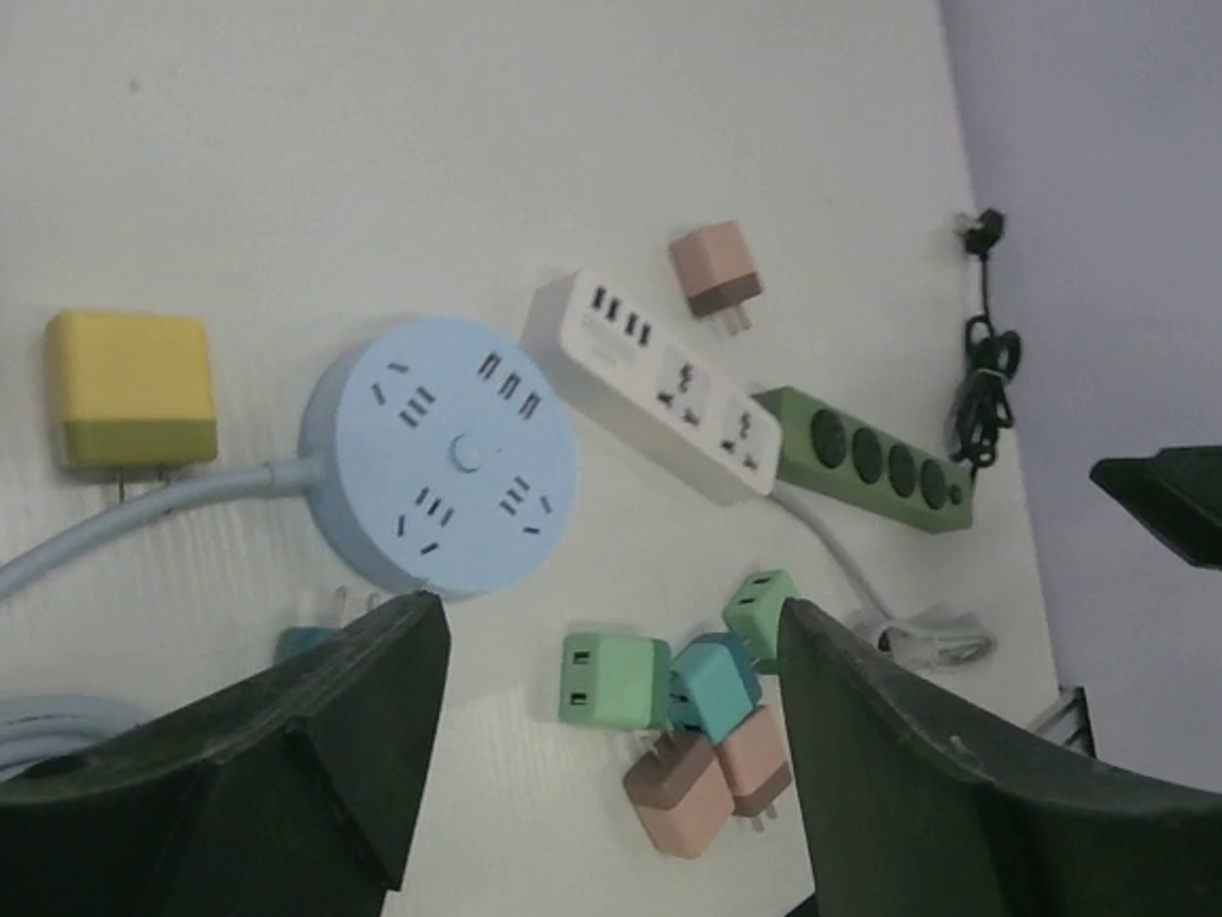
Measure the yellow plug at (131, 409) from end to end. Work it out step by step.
True size ≈ 5.3 cm
Edges: (131, 313), (131, 480)
Size in the image = 480 − 313 = 167 px
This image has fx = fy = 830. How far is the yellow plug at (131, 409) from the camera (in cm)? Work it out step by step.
Distance from the camera = focal length × true size / size in the image = 830 × 5.3 / 167 = 26.3 cm
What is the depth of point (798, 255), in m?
0.557
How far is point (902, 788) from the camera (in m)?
0.078
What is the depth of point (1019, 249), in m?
0.802
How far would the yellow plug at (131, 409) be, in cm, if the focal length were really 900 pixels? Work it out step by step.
Distance from the camera = focal length × true size / size in the image = 900 × 5.3 / 167 = 28.6 cm
